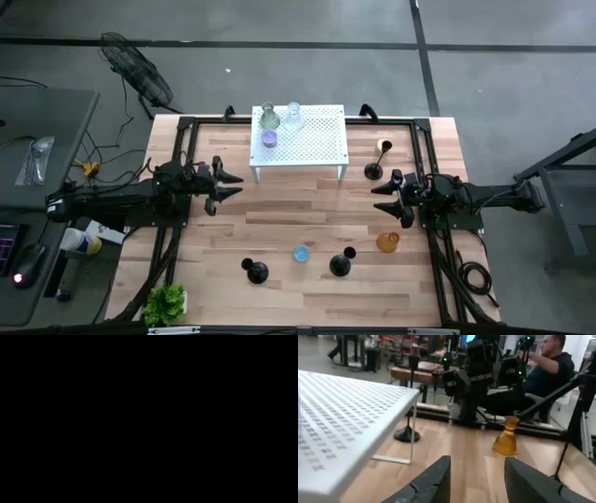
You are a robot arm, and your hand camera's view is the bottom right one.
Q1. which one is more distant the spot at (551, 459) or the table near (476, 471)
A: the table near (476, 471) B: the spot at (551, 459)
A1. B

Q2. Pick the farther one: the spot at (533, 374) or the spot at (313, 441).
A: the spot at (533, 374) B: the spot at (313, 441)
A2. A

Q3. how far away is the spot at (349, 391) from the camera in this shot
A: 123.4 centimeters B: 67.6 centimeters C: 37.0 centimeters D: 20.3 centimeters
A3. C

